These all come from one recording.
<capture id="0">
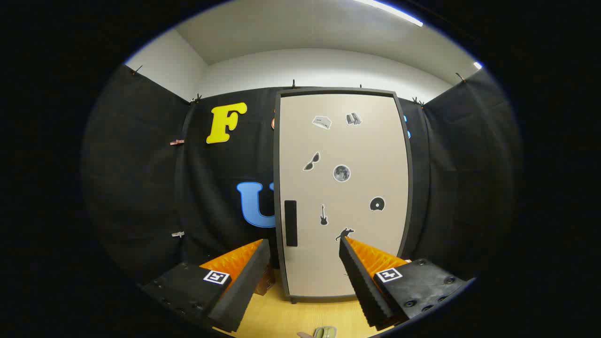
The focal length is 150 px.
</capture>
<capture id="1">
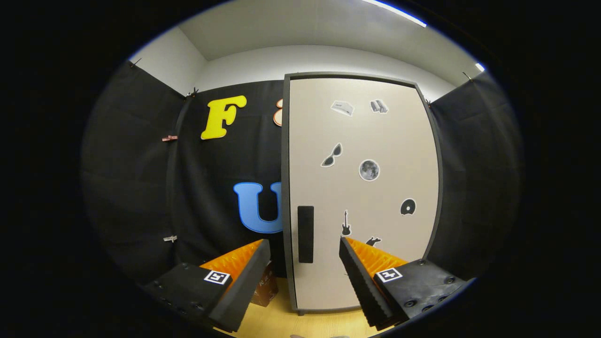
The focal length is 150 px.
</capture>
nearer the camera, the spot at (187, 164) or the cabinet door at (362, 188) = cabinet door at (362, 188)
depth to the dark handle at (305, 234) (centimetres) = 27.3
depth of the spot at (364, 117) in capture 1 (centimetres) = 27.6
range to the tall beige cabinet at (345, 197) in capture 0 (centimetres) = 35.4
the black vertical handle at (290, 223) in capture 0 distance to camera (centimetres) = 36.7
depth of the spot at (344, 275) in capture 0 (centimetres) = 35.6
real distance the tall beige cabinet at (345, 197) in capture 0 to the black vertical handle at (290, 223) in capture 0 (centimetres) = 15.2
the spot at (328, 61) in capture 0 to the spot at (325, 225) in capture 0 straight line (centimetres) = 131.4
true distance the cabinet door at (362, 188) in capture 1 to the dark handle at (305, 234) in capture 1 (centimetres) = 14.6
